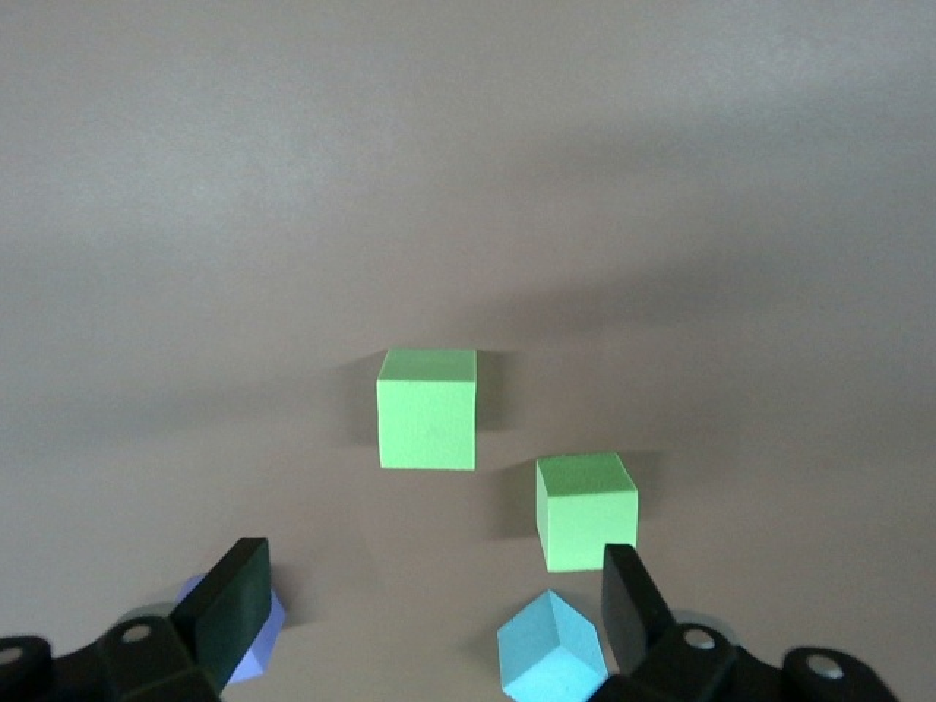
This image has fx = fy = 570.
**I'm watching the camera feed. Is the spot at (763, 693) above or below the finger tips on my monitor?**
The spot at (763, 693) appears below the finger tips in the photo.

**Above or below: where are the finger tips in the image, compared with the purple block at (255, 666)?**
In the image, the finger tips are above the purple block at (255, 666).

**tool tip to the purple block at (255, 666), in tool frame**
Roughly 14.9 centimetres to the left, 18.5 centimetres down and 23.2 centimetres forward.

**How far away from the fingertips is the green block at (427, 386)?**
Roughly 18.3 centimetres.

